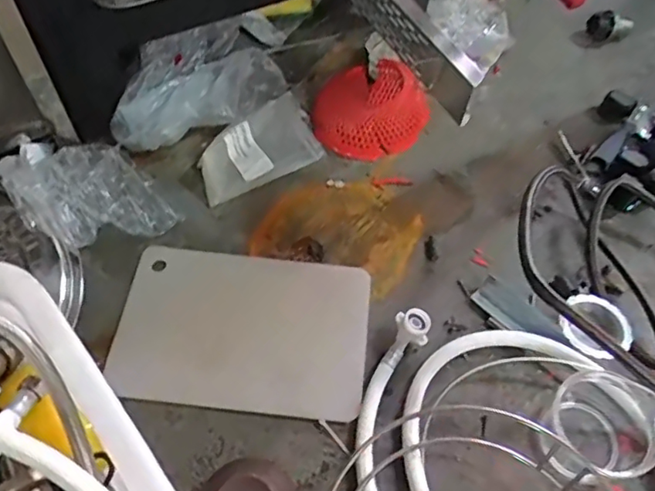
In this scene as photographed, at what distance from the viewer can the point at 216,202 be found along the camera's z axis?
2.628 ft

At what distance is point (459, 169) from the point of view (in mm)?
900

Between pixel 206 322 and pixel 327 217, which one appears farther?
pixel 327 217

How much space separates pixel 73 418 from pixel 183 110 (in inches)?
17.33

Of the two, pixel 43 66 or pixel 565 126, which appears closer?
pixel 43 66

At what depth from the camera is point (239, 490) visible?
548 mm

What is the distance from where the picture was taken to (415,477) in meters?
0.604

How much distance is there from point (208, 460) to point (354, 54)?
67.5 cm

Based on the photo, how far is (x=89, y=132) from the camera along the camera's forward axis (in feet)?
2.703

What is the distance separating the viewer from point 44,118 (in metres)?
0.760

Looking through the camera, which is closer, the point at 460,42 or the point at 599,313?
the point at 599,313

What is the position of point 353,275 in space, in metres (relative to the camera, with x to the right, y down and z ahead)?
(0.033, 0.039, 0.744)

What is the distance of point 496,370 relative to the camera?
27.20 inches

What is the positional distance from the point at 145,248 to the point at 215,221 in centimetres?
9.7

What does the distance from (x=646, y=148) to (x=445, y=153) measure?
1.034 feet

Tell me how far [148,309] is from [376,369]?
28.8 cm

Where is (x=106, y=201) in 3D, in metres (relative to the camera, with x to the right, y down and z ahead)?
(-0.284, -0.056, 0.744)

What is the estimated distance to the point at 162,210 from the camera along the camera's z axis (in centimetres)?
76.8

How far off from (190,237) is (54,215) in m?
0.169

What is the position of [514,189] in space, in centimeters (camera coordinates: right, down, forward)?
(28.1, -8.4, 86.6)

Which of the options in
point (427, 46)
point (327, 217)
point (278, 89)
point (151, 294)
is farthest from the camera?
point (278, 89)

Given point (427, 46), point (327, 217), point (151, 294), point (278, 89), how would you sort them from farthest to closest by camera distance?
point (278, 89), point (327, 217), point (151, 294), point (427, 46)

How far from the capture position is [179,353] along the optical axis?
692 mm
